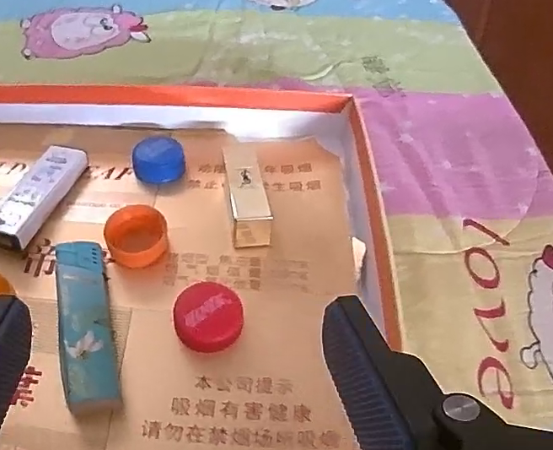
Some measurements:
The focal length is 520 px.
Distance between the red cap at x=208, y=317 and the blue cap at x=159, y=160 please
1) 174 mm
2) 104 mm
2) 104 mm
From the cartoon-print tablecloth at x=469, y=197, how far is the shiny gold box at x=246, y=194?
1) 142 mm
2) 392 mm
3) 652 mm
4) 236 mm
1) 142 mm
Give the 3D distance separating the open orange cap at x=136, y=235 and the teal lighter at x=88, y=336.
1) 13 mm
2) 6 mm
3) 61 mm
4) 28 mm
3) 61 mm
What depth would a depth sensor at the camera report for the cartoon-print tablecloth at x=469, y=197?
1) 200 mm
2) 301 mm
2) 301 mm
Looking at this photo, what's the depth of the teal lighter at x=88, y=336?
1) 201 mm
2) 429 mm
1) 201 mm
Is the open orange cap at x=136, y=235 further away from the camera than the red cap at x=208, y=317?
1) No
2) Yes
2) Yes
